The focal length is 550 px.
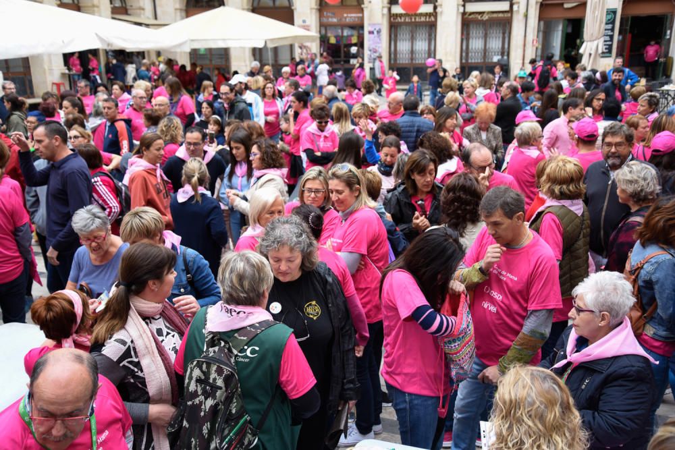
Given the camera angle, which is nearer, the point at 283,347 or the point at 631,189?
the point at 283,347

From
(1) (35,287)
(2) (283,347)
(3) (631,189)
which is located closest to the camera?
(2) (283,347)

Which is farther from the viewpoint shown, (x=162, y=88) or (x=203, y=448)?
(x=162, y=88)

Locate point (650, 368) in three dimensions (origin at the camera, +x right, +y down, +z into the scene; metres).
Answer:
(1.35, 0.62, 2.36)

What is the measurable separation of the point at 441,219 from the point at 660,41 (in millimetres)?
23691

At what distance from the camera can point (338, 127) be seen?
24.1 feet

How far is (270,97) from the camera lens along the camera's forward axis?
10117 millimetres

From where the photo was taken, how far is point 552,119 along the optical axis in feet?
26.7

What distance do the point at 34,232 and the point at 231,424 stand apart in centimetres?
651

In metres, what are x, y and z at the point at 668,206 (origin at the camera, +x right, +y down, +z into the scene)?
(1.86, -0.10, 3.06)

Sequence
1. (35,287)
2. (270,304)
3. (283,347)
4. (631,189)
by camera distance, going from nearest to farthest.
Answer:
(283,347) → (270,304) → (631,189) → (35,287)

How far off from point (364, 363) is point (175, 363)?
155cm

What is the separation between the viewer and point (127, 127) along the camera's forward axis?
7262 mm

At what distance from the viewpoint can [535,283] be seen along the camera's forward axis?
2.95 metres

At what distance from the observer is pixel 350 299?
3.19 metres

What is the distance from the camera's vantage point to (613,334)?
239cm

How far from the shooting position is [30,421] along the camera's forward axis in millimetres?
1886

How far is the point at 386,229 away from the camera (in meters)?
4.09

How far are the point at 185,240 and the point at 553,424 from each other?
3.73 meters

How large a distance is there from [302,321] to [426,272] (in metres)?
0.68

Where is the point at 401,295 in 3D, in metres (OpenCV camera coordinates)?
(0.32, 0.36, 2.74)

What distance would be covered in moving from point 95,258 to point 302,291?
1528mm

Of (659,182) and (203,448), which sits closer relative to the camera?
(203,448)
